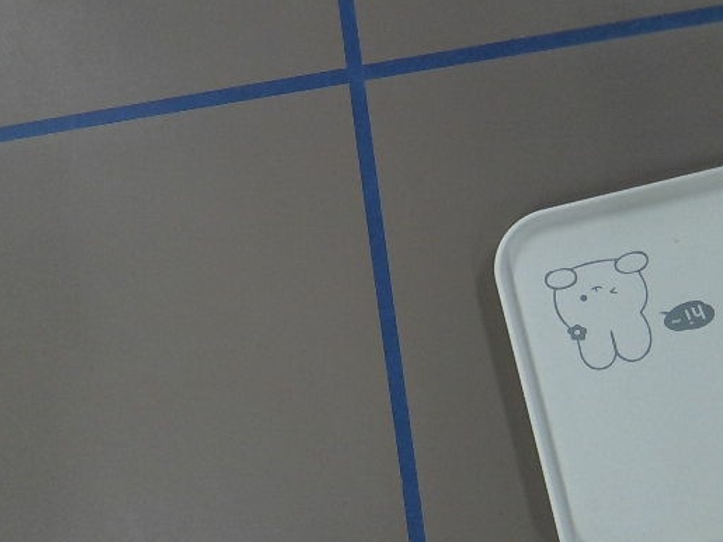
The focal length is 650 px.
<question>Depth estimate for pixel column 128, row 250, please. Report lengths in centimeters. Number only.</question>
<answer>41</answer>
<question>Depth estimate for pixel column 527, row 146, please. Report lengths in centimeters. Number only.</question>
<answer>40</answer>
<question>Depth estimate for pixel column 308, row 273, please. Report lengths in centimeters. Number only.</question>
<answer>40</answer>
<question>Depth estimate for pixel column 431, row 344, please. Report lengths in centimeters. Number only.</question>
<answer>40</answer>
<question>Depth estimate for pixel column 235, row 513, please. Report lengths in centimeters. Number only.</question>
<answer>40</answer>
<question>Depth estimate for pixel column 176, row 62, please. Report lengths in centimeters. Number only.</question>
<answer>42</answer>
